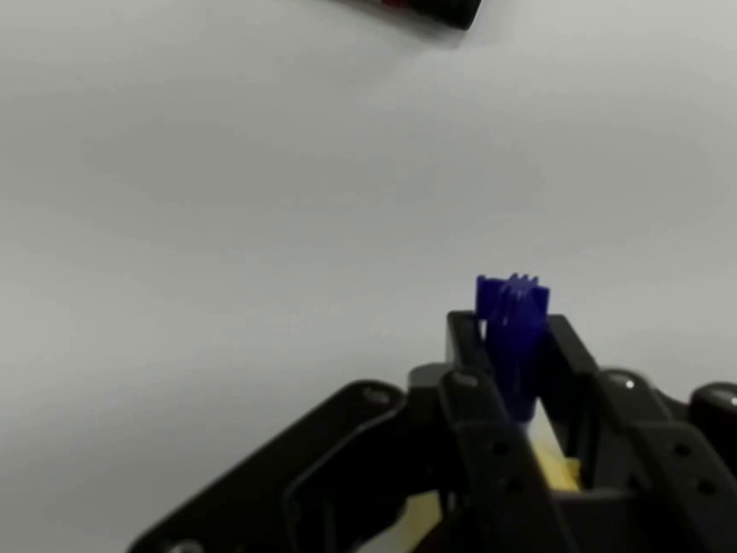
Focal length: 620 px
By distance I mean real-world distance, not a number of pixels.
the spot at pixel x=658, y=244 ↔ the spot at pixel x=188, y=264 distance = 225 millimetres
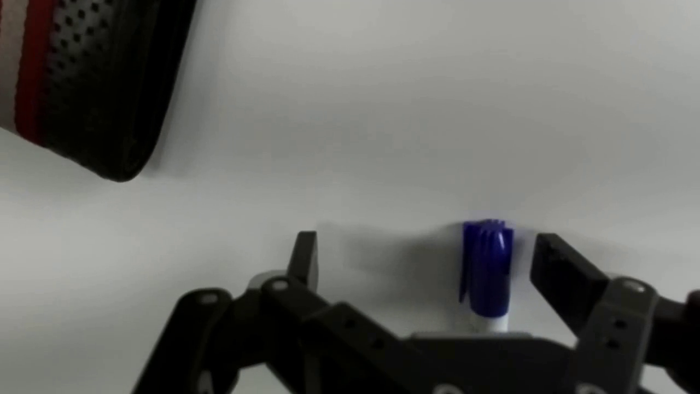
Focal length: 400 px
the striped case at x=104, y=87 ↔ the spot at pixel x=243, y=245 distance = 84 millimetres
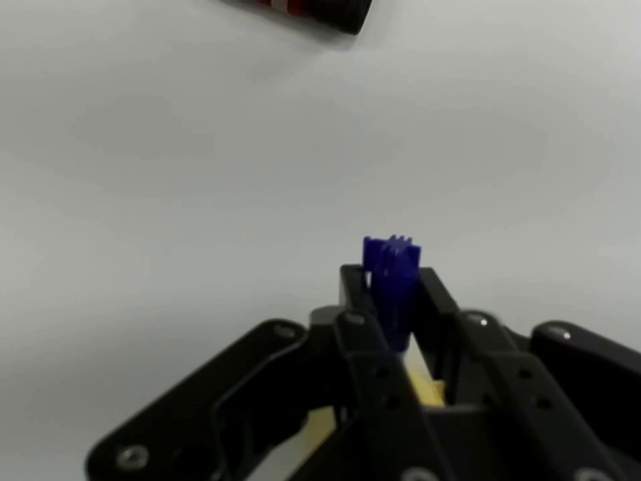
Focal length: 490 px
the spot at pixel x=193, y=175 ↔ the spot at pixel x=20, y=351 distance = 149 millimetres
